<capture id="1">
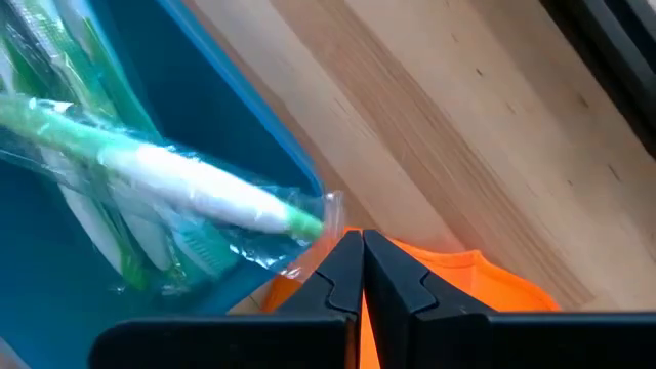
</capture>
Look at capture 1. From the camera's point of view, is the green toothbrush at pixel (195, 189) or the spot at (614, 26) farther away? I'd go with the spot at (614, 26).
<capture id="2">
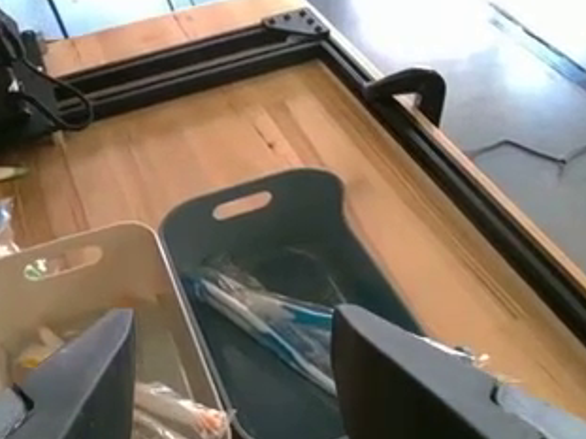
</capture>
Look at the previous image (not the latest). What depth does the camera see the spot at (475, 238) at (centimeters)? Somewhere near 16.9 centimeters.
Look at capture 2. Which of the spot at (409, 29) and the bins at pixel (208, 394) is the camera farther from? The spot at (409, 29) is deeper.
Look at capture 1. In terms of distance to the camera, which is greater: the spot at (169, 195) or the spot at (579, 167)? Probably the spot at (579, 167).
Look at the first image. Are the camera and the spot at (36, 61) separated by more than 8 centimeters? yes
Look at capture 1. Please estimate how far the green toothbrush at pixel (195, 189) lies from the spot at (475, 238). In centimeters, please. I get 13.7 centimeters.
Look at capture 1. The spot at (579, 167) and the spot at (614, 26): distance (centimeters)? approx 6.3 centimeters
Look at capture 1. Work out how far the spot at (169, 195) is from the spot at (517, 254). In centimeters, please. My estimate is 16.3 centimeters.
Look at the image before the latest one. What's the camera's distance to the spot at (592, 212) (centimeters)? It's 16.4 centimeters away.
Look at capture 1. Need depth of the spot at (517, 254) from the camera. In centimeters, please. Close to 16.9 centimeters.
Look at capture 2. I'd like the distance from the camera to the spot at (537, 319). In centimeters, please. It's about 48.1 centimeters away.
